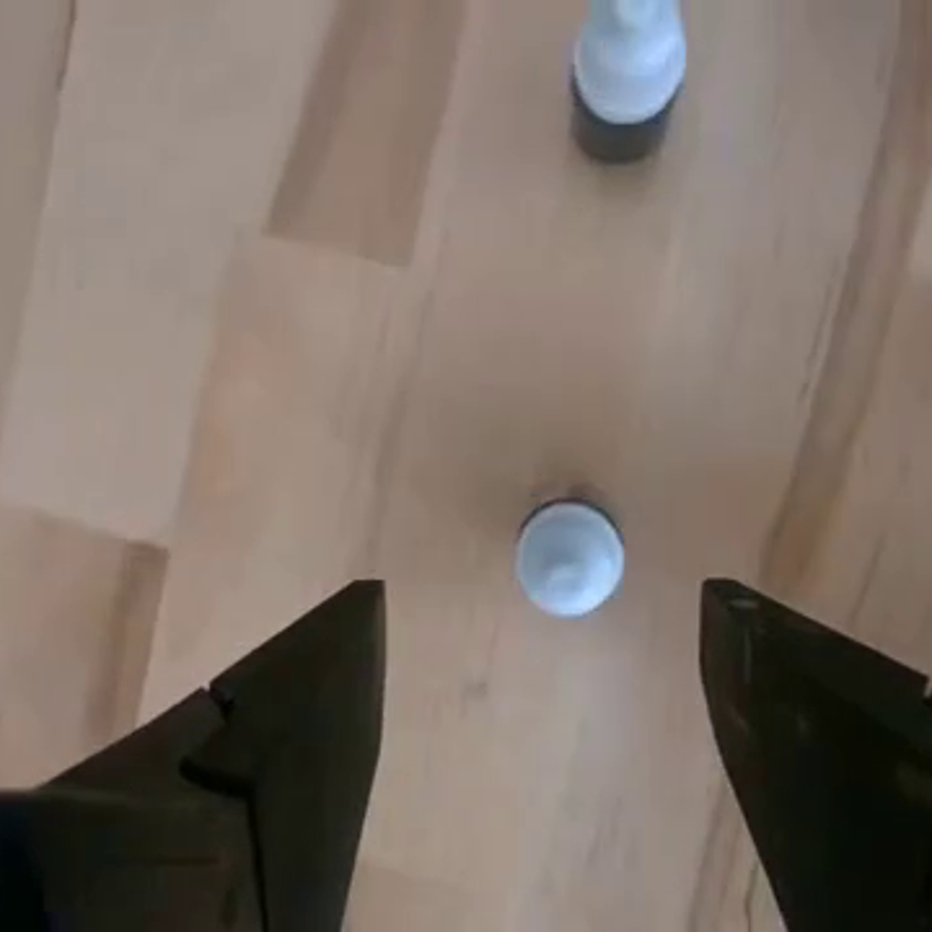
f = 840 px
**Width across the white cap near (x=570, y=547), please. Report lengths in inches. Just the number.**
0.7

